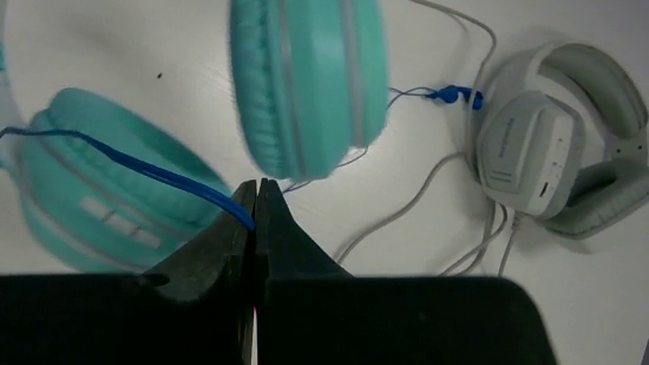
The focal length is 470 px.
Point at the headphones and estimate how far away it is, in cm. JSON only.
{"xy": [529, 143], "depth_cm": 41.0}
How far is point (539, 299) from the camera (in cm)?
48.8
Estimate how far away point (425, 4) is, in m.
0.48
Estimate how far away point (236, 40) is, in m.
0.16
